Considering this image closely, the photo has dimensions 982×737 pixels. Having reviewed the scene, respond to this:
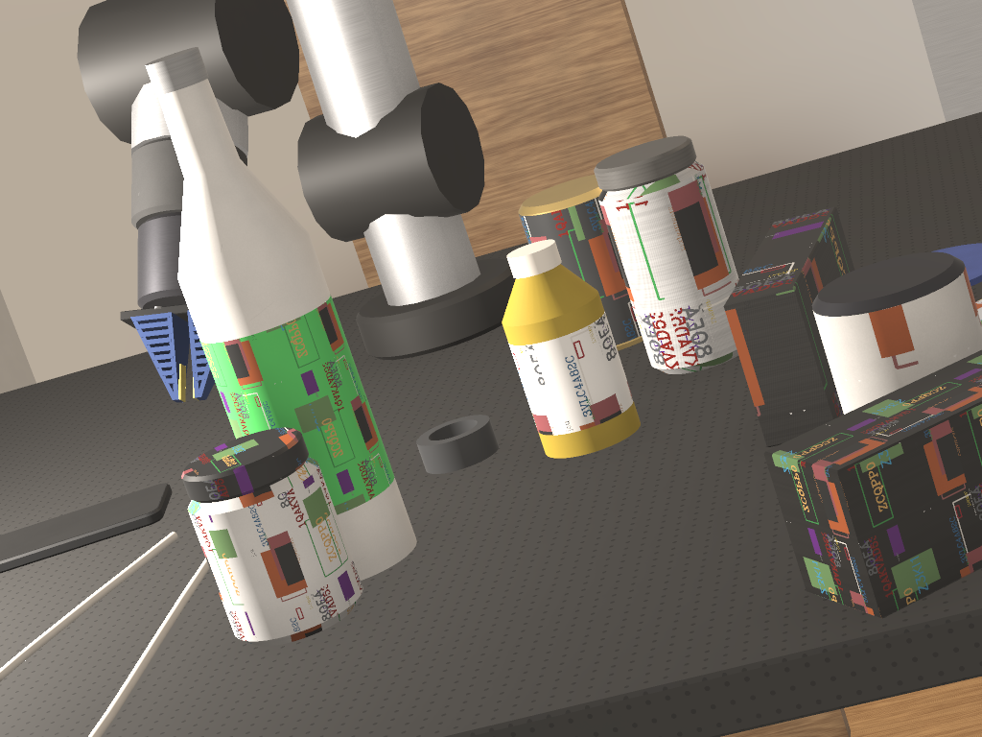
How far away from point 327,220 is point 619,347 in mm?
298

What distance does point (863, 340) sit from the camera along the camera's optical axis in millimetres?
1079

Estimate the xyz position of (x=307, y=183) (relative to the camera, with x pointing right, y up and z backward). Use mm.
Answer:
(-138, 139, -1757)

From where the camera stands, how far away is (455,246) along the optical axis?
69.68 inches

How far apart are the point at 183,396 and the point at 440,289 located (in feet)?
1.11

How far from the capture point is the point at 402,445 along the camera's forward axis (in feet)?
5.01

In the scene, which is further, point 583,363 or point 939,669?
point 583,363

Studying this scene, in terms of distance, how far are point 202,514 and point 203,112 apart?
0.22m

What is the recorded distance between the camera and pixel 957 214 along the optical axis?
164.0 cm

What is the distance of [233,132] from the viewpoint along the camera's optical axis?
1.50 m

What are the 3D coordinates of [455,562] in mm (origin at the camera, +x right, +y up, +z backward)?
(-19, -105, -1262)

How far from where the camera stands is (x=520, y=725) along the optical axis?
3.367 ft

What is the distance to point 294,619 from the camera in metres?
1.22

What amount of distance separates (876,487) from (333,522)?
0.34 meters

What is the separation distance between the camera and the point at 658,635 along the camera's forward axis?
3.504 ft

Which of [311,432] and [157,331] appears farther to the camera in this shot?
[157,331]

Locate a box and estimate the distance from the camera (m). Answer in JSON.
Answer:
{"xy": [788, 323], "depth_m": 1.251}

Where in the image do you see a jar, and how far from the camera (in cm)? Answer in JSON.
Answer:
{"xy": [271, 537], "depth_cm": 120.4}

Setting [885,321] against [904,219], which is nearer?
[885,321]
